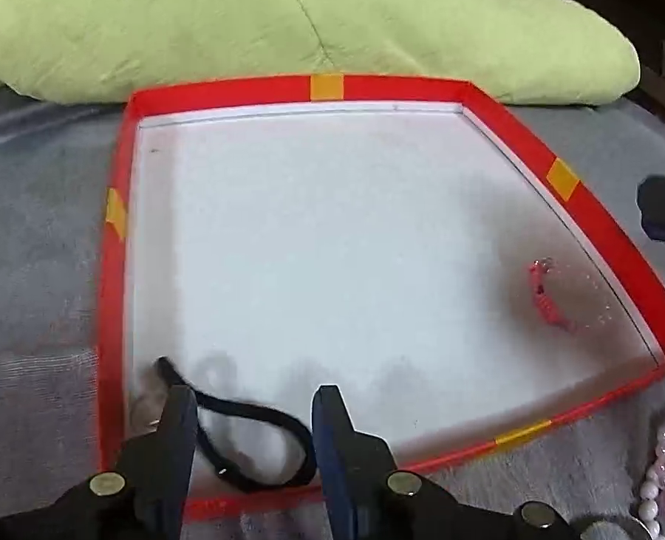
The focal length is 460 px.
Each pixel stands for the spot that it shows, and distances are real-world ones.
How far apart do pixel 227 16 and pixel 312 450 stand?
0.938 feet

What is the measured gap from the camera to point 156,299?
19.0cm

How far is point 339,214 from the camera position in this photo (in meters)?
0.24

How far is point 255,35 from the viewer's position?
0.979ft

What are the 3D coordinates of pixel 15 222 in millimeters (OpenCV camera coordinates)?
(-186, -30, 221)

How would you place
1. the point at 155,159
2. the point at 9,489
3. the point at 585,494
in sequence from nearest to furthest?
the point at 9,489 < the point at 585,494 < the point at 155,159

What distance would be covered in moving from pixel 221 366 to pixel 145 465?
95 mm

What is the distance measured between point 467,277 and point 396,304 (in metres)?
0.04

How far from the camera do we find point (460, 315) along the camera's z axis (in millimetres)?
203

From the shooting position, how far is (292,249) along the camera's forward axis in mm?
220

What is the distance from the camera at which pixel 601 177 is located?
0.34 meters

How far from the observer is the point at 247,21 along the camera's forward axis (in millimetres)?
290

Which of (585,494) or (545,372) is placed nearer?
(585,494)

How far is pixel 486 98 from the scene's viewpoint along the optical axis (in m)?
0.33

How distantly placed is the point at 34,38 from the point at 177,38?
0.10m

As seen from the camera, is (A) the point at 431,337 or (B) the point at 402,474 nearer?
(B) the point at 402,474

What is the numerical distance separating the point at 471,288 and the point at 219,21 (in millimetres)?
245

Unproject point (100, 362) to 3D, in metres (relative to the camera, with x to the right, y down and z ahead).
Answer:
(-0.078, 0.032, 0.137)

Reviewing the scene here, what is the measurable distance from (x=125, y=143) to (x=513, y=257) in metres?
0.23

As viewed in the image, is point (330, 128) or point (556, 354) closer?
point (556, 354)

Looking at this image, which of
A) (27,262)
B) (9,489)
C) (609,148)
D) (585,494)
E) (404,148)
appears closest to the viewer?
(9,489)

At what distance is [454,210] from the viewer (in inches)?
10.06

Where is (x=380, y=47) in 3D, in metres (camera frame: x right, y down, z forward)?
(0.044, -0.177, 0.332)
